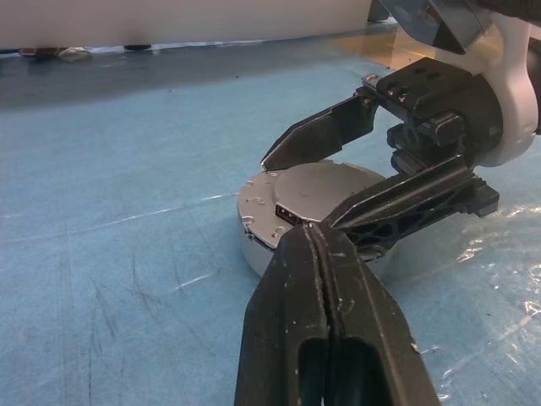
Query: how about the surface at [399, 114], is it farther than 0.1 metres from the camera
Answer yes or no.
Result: Yes.
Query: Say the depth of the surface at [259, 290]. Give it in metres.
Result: The depth is 0.07 metres.
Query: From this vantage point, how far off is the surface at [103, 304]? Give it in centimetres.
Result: About 17 centimetres from the camera.
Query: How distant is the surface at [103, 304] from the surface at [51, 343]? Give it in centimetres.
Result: roughly 3 centimetres
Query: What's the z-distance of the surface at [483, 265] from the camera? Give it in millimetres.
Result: I'd say 196 millimetres.
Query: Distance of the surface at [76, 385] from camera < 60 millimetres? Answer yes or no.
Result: No.
